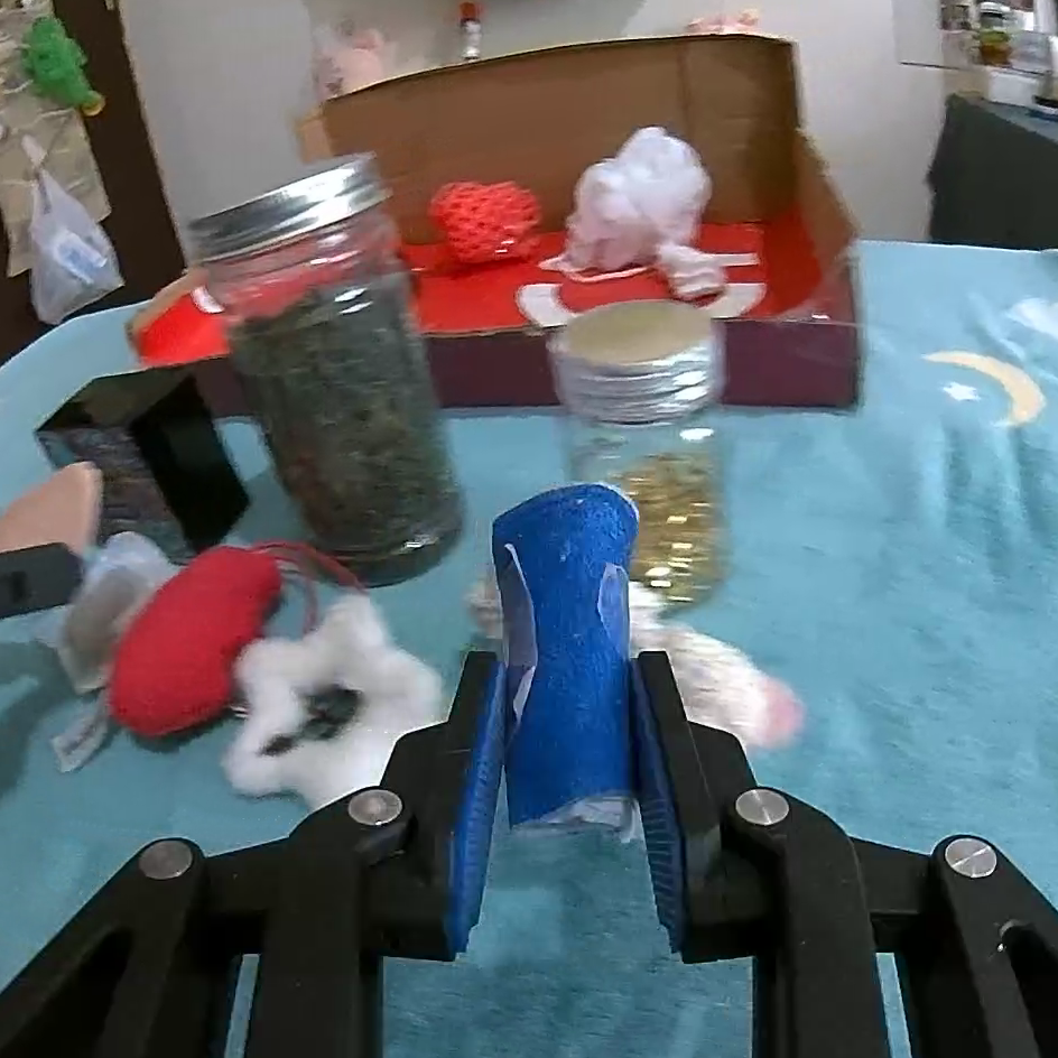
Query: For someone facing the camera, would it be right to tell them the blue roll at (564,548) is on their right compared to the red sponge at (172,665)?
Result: no
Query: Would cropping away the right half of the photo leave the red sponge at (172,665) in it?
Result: yes
